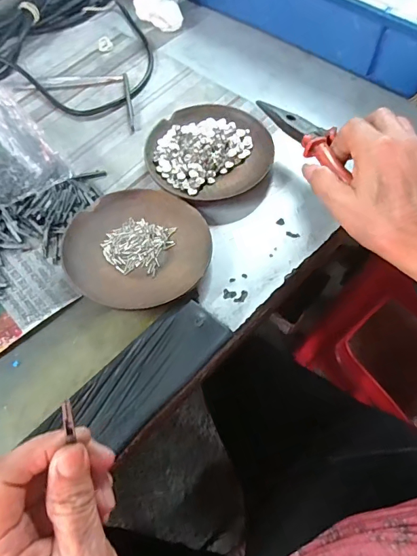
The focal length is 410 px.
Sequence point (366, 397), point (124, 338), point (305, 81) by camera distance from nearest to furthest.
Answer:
point (124, 338) → point (305, 81) → point (366, 397)

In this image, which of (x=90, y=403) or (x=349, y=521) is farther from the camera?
(x=349, y=521)

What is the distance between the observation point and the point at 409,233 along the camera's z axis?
0.932ft

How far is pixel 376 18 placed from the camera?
388mm

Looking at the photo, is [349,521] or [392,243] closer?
[392,243]

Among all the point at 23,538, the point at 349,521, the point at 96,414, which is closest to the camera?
the point at 23,538

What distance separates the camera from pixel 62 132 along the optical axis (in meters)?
0.418

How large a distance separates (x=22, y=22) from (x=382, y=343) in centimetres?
87.0

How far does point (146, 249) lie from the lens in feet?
1.105

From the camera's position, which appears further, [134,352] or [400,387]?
[400,387]

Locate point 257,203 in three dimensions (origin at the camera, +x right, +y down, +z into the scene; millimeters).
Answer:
(43, -66, 373)

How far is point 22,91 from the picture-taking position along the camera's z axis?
455 mm

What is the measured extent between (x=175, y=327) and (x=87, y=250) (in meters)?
0.097

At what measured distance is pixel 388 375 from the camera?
3.083 ft

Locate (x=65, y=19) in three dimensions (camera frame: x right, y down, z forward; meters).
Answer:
(-0.173, -0.312, 0.510)

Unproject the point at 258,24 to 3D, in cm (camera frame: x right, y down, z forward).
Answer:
(5.7, -29.3, 49.4)

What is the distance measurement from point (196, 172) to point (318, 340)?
62.3 cm

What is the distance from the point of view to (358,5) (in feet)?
1.290

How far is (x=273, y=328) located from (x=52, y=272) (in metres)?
0.730

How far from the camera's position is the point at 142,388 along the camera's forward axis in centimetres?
28.1

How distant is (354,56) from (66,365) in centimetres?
40.5

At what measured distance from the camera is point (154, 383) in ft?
0.926

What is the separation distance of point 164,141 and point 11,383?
0.813 feet
